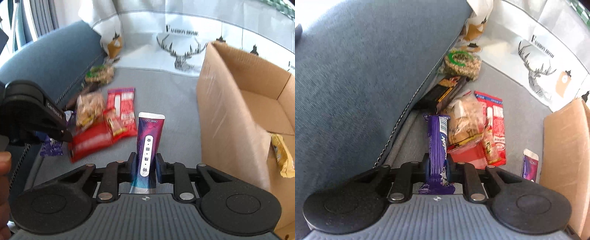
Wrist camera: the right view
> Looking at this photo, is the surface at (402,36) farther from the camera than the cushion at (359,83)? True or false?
True
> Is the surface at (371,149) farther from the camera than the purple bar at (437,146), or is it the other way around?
purple bar at (437,146)
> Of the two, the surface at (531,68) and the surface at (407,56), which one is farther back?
surface at (531,68)
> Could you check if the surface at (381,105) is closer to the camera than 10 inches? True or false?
True
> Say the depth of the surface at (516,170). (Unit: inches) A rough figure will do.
8
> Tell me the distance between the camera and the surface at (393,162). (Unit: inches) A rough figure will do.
7
